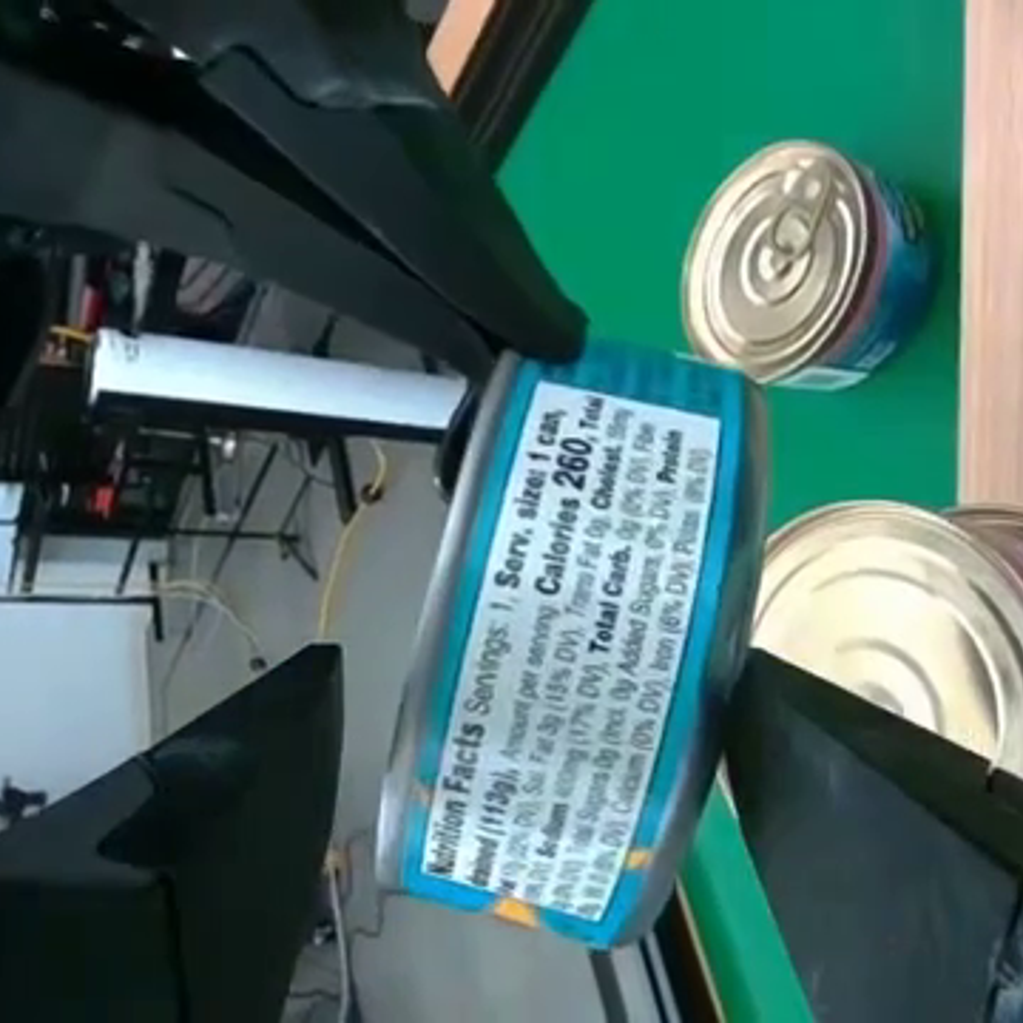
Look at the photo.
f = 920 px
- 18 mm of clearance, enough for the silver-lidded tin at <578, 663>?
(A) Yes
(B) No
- (B) No
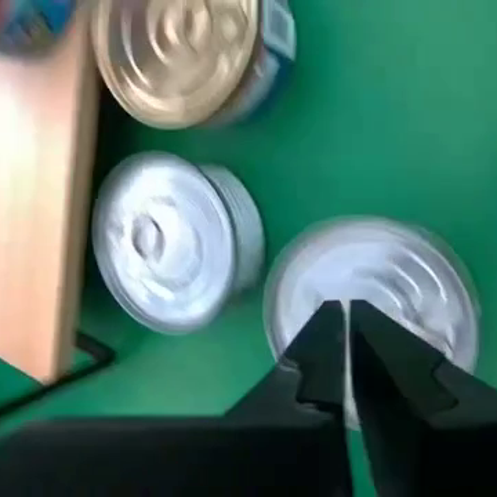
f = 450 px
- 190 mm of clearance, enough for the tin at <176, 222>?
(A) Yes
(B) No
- (A) Yes
